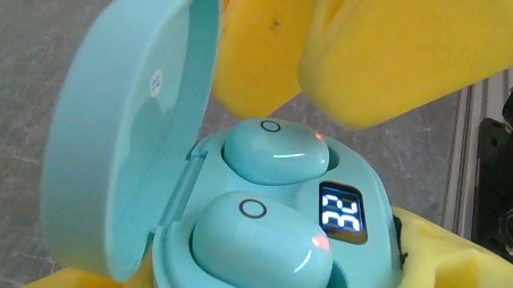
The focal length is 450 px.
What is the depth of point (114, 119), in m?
0.05
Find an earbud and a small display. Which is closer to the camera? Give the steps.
Earbud: pixel (253, 242), depth ≈ 6.0 cm
Small display: pixel (341, 201), depth ≈ 8.1 cm
Depths: 6.0 < 8.1
Closer to the camera: earbud
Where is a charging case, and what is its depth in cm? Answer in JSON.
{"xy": [129, 178], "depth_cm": 7.5}
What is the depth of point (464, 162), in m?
0.51
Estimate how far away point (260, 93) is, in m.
0.11
